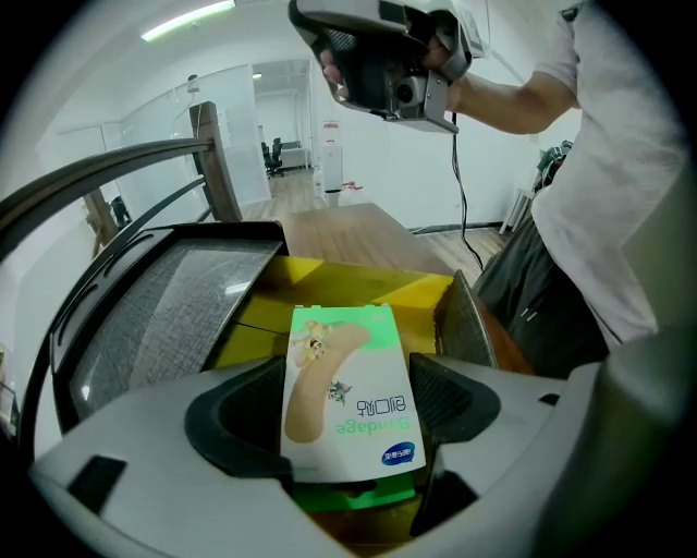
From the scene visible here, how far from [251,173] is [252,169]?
0.273 ft

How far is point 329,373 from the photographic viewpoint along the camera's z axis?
8.8 cm

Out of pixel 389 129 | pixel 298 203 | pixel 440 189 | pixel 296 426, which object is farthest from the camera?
pixel 298 203

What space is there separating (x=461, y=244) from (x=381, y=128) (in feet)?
4.639

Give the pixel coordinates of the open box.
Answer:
(358, 282)

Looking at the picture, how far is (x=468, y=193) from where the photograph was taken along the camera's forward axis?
5.125 feet

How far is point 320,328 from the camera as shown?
4.04 inches

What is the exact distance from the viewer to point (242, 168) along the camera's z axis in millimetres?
2350

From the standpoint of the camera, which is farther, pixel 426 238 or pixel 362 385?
pixel 426 238

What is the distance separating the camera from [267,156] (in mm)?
3959

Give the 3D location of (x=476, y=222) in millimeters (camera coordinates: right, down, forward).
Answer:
(1755, -757, 1888)

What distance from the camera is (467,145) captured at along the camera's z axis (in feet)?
3.892

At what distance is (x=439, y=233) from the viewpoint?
5.732 feet

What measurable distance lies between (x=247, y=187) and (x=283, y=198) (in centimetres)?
76.3

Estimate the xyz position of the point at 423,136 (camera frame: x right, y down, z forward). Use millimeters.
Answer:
(631, -1209, 1087)

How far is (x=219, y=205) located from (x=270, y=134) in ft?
16.127

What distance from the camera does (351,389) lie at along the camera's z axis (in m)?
0.082

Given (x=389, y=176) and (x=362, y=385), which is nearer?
(x=362, y=385)
